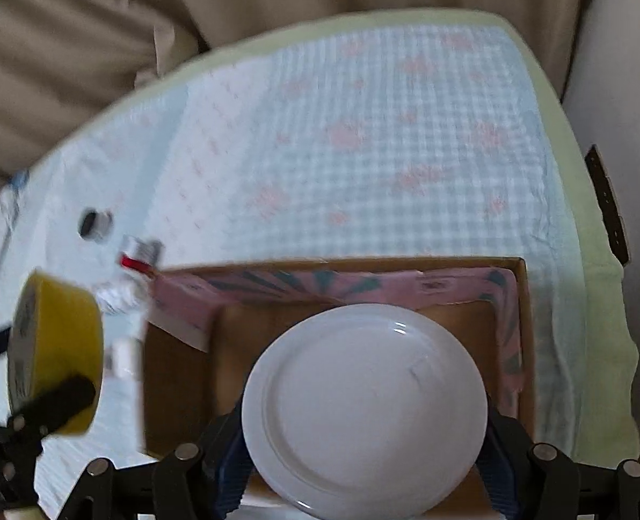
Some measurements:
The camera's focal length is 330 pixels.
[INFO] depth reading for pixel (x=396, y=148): 345 millimetres
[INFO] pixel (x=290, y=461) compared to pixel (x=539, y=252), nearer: pixel (x=290, y=461)
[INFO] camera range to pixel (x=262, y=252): 357 millimetres
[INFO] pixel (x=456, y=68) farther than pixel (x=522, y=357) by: 200 millimetres
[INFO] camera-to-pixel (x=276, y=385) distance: 88 millimetres
